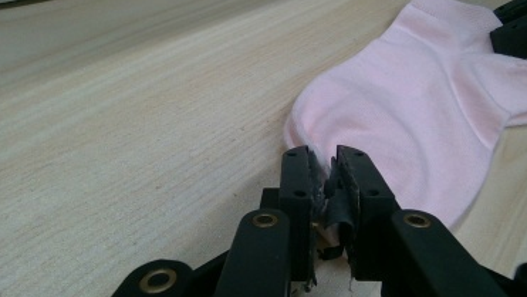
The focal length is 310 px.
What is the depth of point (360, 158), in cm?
8.7
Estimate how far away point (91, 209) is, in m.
0.09
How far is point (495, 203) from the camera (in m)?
0.13
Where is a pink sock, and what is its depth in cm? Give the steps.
Pixel: (419, 101)
Endpoints: (361, 53), (489, 165)
Size in the image = √((489 - 361)² + (165 - 53)²) = 170 px
Actual size ≈ 7.6 cm
Distance = focal length × actual size / size in the image = 310 × 7.6 / 170 = 13.9 cm
